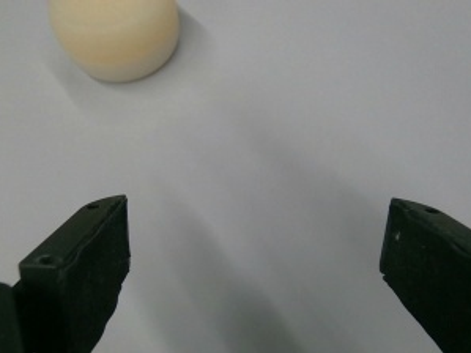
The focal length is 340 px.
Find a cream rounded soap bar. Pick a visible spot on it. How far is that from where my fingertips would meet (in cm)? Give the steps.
Where the fingertips would meet: at (248, 215), depth ~ 11.2 cm
Cream rounded soap bar: at (117, 35), depth ~ 16.1 cm
Forward = object depth - fingertip depth = 16.1 - 11.2 = 4.9 cm
Right of the fingertips ~ -5.8 cm
Down from the fingertips ~ -8.1 cm
Distance = sqrt(forward**2 + right**2 + down**2) = sqrt(4.9**2 + (-5.8)**2 + (-8.1)**2) = 11.1 cm
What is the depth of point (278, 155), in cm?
16.6
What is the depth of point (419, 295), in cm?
8.2
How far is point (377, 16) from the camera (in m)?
0.199
